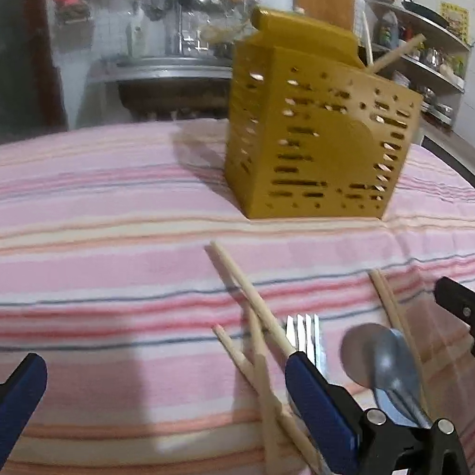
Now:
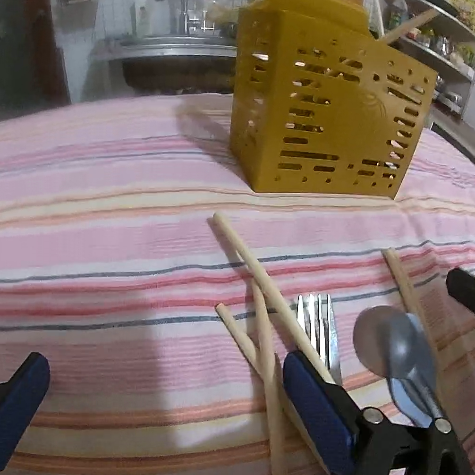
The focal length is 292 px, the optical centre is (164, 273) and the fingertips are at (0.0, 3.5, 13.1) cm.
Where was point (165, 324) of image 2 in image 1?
[166, 345]
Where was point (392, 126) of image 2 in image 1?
[378, 150]
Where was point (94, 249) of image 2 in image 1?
[98, 275]
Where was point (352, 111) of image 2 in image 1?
[340, 139]
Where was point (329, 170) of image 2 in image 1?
[318, 195]
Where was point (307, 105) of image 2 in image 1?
[296, 136]
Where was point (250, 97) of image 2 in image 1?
[243, 127]
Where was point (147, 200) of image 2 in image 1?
[147, 229]
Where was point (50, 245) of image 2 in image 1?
[56, 271]
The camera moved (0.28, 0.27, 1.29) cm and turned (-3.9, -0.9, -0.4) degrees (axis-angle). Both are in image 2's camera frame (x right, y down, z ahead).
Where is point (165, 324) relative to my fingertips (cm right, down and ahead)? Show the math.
Match in image 1: (166, 345)
Lens distortion: small
Corrected for the turn = (166, 345) rotated by (3.9, 0.9, 0.4) degrees = (170, 324)
Disparity in x = 170 − 165 = 5 px, too small to triangulate
Depth by eye ≈ 13.1 cm
Right of the camera = (x − centre x) × depth ÷ focal length = (165 − 164) × 13.1 ÷ 292 = 0.0 cm
Down from the camera = (y − centre y) × depth ÷ focal length = (324 − 273) × 13.1 ÷ 292 = 2.3 cm
Offset = (right, down, depth) − fingertips = (0.0, 2.3, 13.1) − (0.0, 3.5, 13.1) = (0.0, -1.2, 0.0) cm
Is that point where the fingertips would close? maybe
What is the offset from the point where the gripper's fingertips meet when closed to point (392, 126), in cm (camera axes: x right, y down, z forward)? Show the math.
Match in image 1: (378, 150)
Lens distortion: too large to triangulate
Depth by eye ≈ 14.6 cm
Right of the camera ≈ 17.0 cm
Down from the camera ≈ -11.0 cm
Offset = (right, down, depth) − fingertips = (17.0, -11.0, 14.6) − (0.0, 3.5, 13.1) = (17.0, -14.5, 1.5) cm
Is that point where the fingertips would close? no
